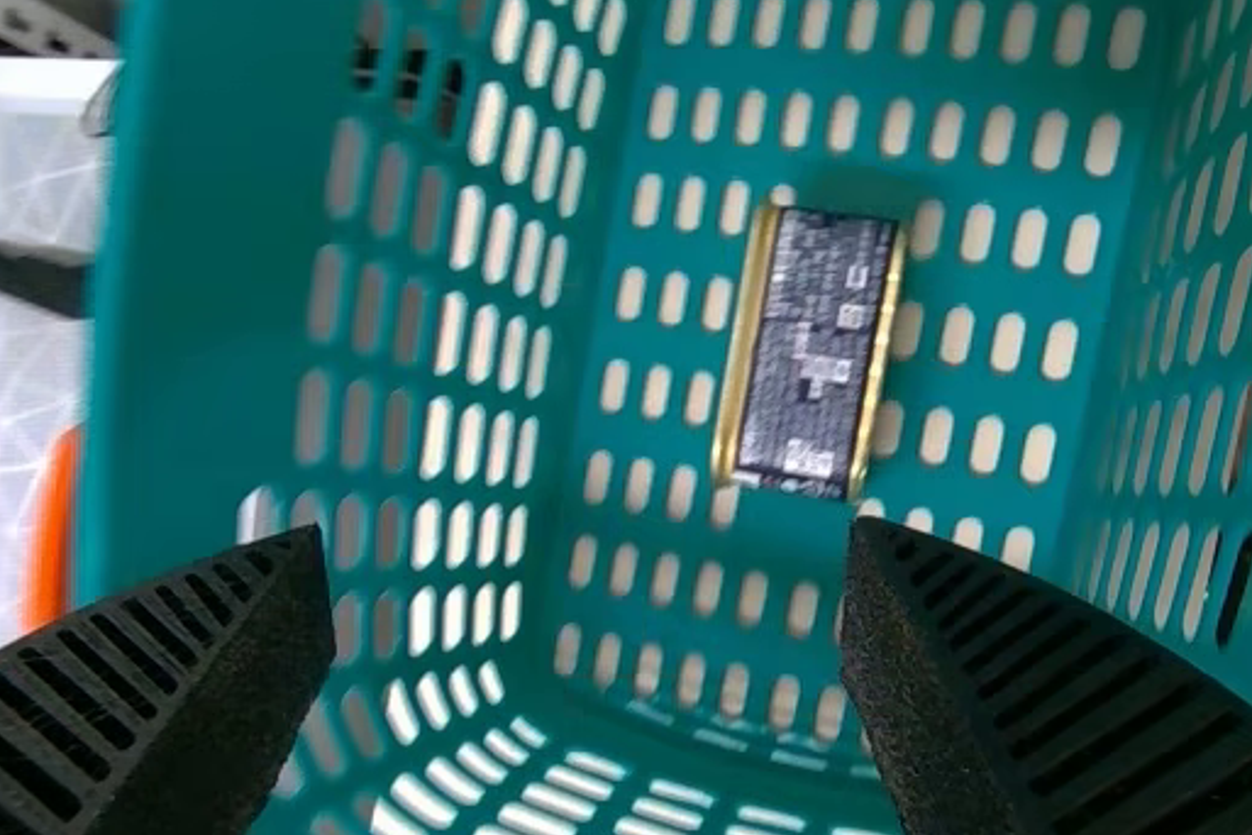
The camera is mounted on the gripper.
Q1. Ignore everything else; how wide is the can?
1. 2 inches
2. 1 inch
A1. 1

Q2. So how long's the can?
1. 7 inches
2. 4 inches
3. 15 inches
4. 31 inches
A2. 2

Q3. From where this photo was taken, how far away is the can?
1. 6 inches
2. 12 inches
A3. 2

